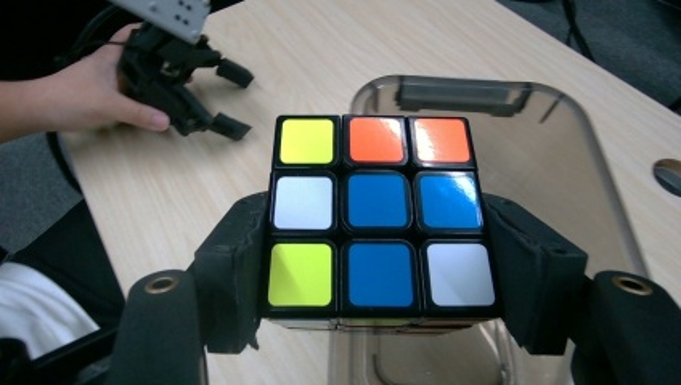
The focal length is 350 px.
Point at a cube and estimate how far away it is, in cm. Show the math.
Pixel: (379, 212)
Endpoints: (269, 225), (484, 225)
Size in pixels = 484 - 269 = 215 px
Physical size ~ 5.4 cm
Depth = focal length * physical size / size in pixels = 350 * 5.4 / 215 = 8.8 cm
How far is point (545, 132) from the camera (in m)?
0.26
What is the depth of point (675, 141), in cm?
38.9
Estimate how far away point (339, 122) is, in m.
0.10
